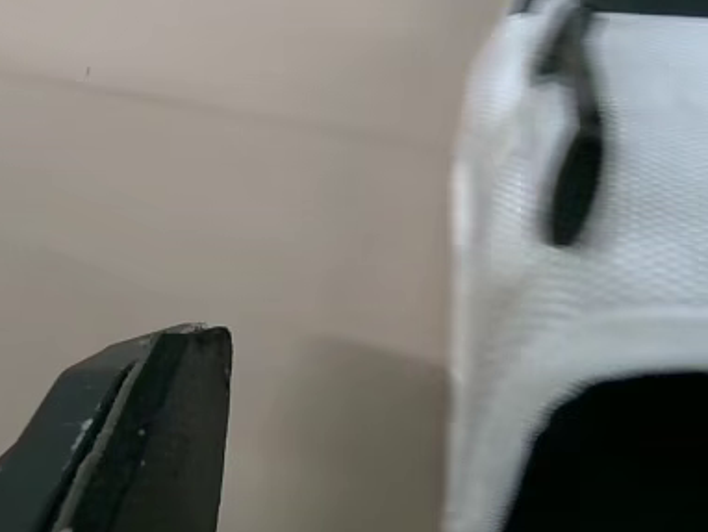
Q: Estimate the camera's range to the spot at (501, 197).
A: Approx. 8.8 centimeters.
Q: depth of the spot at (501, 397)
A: Approx. 7.4 centimeters.
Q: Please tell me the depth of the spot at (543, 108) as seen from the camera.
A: Approx. 9.6 centimeters.
